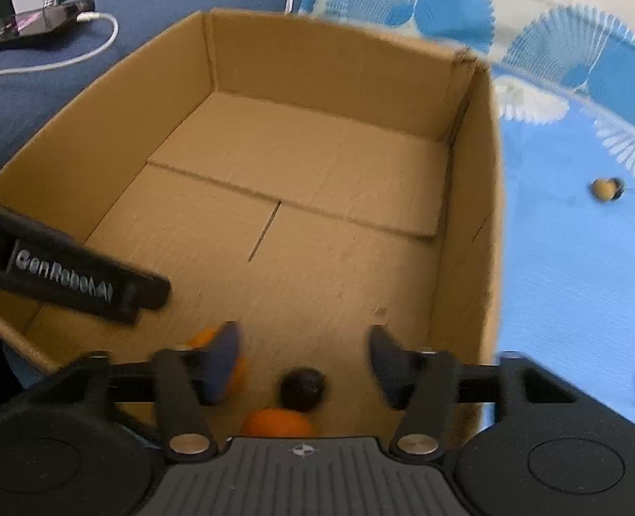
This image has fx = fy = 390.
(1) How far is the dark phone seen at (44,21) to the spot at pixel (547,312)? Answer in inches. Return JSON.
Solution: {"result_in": 20.3}
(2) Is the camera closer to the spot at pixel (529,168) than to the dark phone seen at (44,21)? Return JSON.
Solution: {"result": false}
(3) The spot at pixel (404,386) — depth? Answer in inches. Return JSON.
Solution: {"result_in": 3.4}
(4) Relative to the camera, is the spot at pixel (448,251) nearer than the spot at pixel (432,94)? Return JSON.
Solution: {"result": true}
